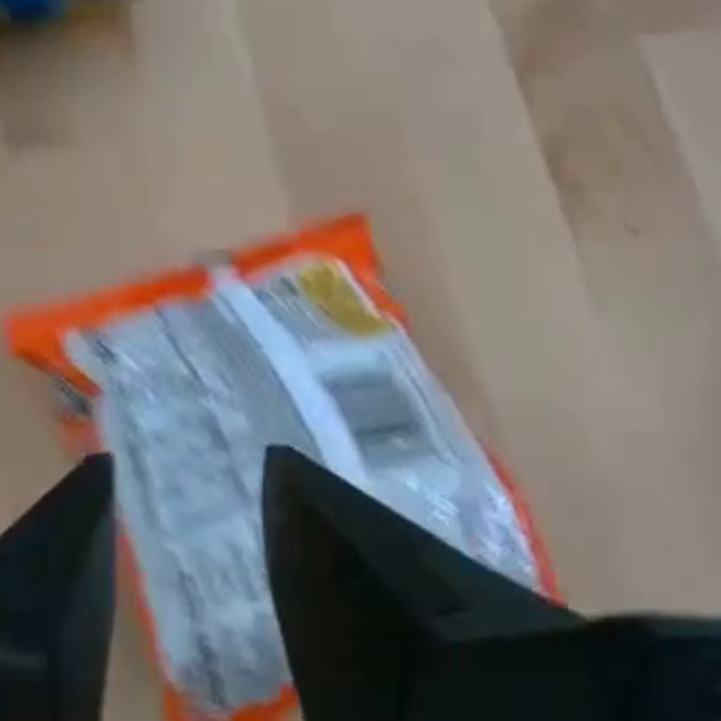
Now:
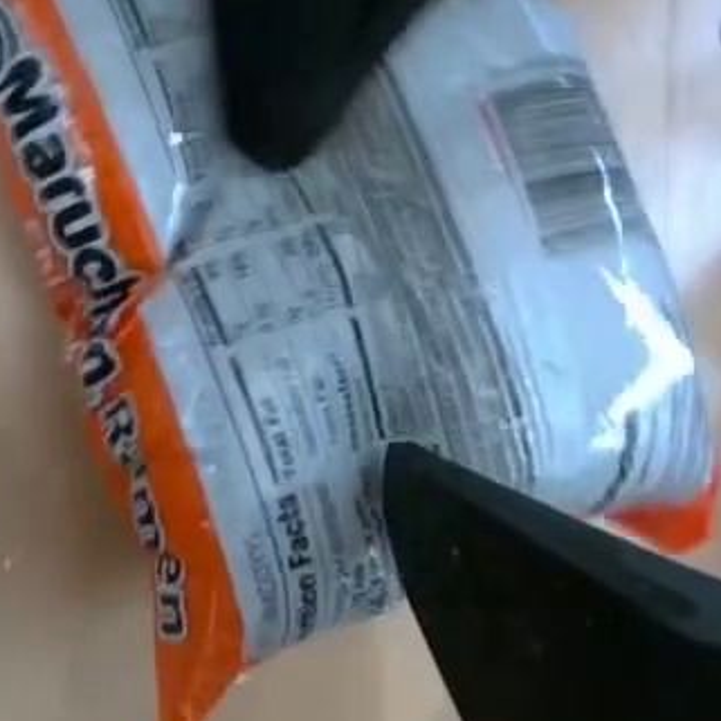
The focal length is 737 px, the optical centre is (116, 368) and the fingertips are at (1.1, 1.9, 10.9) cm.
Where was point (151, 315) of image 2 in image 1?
[131, 526]
